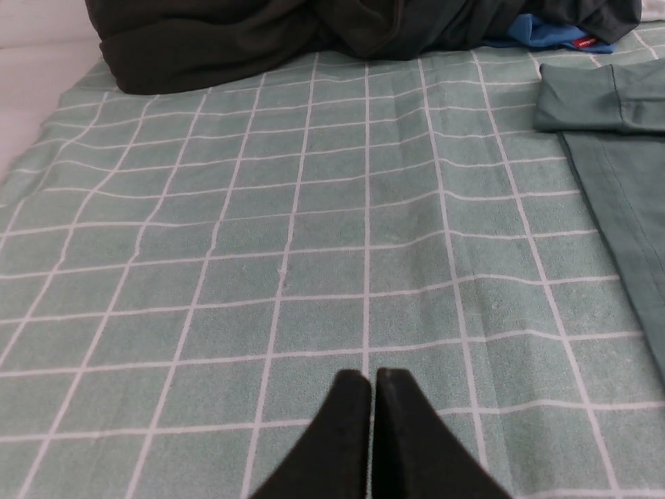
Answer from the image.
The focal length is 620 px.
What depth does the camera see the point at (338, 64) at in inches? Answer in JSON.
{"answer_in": 22.7}
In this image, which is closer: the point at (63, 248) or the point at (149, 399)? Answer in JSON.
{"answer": "point at (149, 399)"}
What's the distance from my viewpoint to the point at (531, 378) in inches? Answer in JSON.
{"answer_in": 10.7}
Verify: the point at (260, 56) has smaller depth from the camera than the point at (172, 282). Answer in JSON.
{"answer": false}
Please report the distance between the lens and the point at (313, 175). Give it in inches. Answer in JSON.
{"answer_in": 17.0}
